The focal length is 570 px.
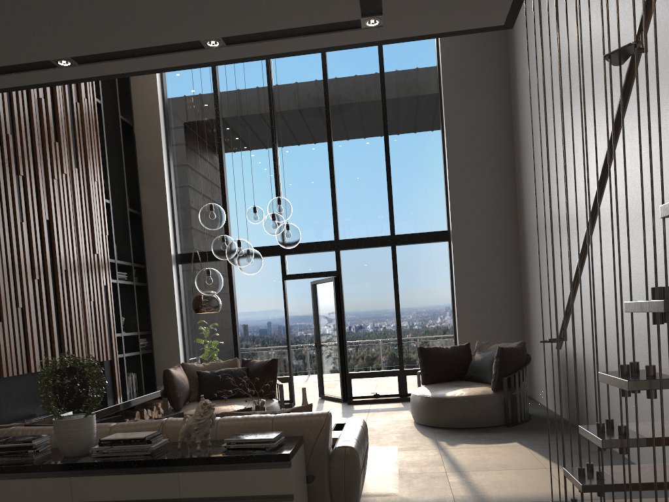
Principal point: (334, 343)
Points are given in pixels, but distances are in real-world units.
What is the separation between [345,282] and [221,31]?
6.38m

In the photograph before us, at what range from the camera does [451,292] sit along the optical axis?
8592mm

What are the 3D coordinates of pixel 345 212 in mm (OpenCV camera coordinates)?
(176, -2032, 8806)

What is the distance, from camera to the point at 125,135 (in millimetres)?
8815

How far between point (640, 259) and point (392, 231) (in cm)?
474

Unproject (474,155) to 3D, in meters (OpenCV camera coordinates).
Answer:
(2.03, -2.74, 8.30)

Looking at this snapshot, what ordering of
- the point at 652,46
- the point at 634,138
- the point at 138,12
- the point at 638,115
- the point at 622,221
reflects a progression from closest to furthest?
the point at 638,115, the point at 138,12, the point at 652,46, the point at 634,138, the point at 622,221

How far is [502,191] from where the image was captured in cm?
827

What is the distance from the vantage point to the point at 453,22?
261 cm

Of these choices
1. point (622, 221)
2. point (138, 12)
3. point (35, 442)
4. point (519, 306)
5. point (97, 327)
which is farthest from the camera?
point (519, 306)

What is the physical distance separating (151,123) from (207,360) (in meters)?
3.75

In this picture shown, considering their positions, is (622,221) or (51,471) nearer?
(51,471)

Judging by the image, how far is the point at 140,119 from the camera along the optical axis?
8810mm

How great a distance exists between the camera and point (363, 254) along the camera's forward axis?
347 inches

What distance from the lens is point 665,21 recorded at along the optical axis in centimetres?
364

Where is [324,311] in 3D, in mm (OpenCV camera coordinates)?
(-165, -533, 9335)

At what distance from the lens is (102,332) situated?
7163 millimetres

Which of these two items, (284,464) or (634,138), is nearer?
(284,464)

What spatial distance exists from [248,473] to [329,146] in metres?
6.90

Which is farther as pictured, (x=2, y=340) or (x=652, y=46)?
(x=2, y=340)

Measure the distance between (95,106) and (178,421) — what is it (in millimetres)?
5746

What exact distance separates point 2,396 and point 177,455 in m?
4.06

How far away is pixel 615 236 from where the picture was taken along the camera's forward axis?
4699 millimetres
